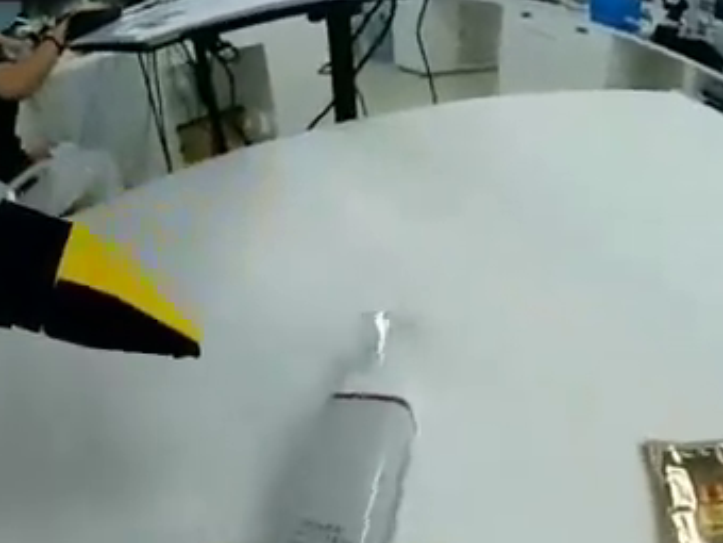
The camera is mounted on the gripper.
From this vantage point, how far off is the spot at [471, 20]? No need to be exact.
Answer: 305 centimetres
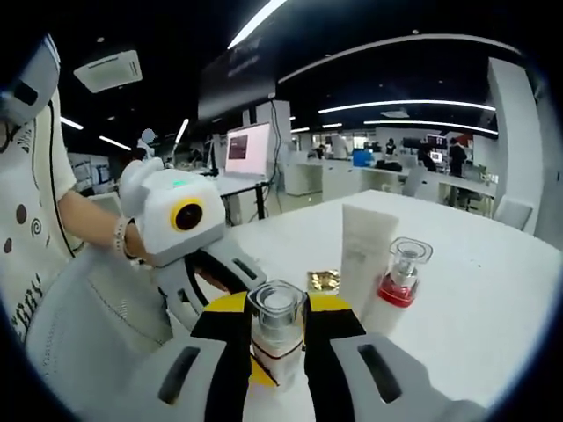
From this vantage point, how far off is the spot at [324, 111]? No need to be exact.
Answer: 466 centimetres
